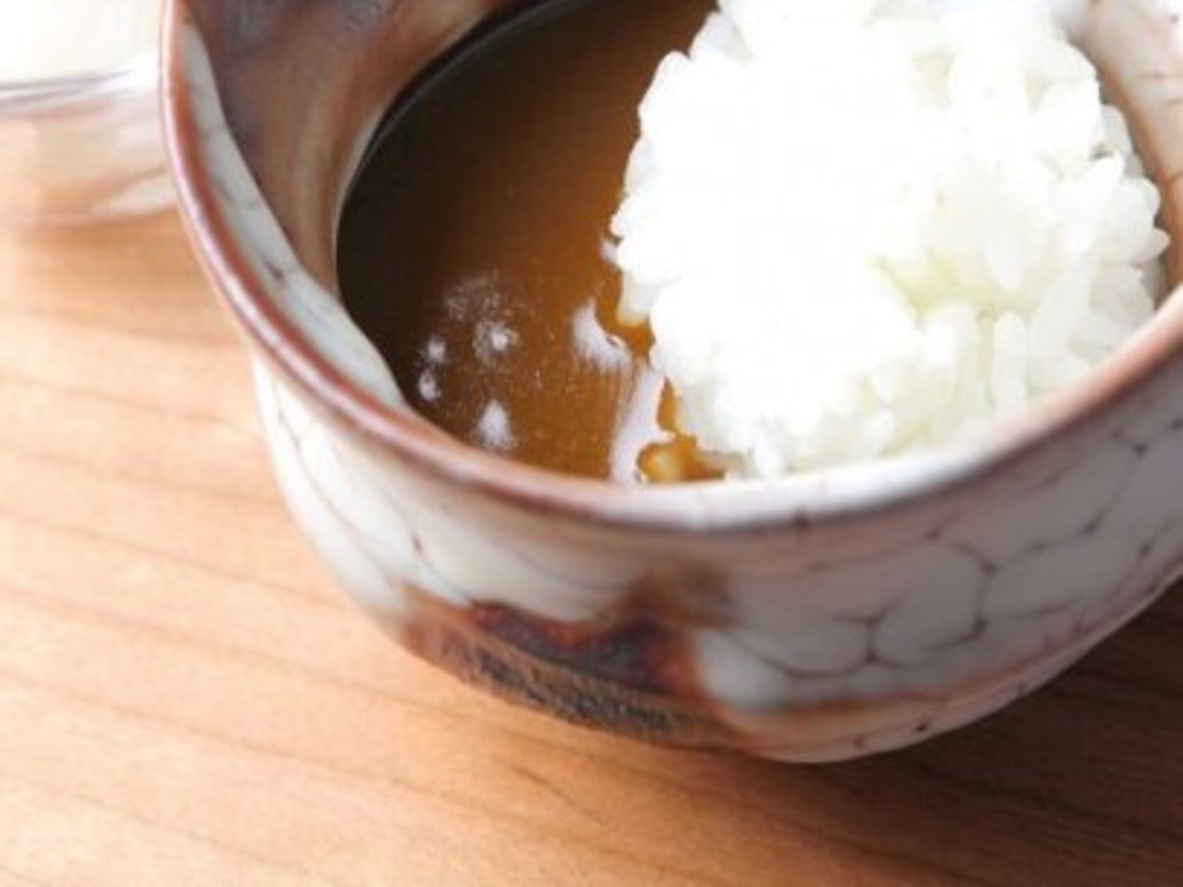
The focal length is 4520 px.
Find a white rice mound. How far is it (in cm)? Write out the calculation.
Position in the image: (880, 210)
Edge pixels: (653, 337), (1094, 88)
Size in pixels = sqrt((1094 - 653)^2 + (337 - 88)^2) = 506 px
Physical size: about 5.1 cm
Depth = focal length * physical size / size in pixels = 4520 * 5.1 / 506 = 45.6 cm
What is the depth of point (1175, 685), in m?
0.465
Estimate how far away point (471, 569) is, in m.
0.424
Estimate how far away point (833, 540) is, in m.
0.403
